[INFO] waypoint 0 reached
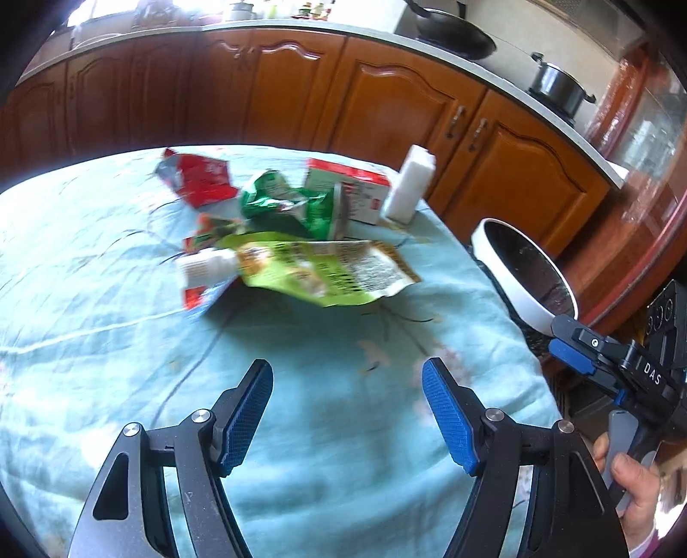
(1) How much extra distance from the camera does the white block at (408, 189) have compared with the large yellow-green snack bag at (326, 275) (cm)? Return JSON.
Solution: {"estimate_cm": 11.5}
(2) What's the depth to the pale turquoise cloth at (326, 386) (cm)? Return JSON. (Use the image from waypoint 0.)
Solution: {"estimate_cm": 16.8}
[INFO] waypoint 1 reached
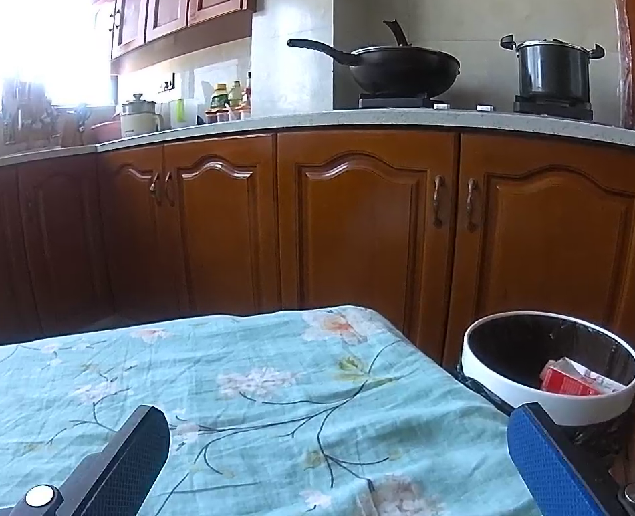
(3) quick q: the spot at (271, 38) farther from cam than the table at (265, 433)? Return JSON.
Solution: {"estimate": true}
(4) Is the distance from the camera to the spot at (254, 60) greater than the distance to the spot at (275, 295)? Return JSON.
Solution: {"estimate": true}
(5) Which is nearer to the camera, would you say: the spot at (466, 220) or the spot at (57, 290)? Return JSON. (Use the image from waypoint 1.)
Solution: {"estimate": "spot at (466, 220)"}
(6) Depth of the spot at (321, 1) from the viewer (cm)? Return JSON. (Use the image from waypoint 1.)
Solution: {"estimate_cm": 121.5}
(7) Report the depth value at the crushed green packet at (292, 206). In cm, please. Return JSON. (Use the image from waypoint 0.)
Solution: {"estimate_cm": 19.9}
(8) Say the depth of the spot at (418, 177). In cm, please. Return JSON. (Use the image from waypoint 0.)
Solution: {"estimate_cm": 26.9}
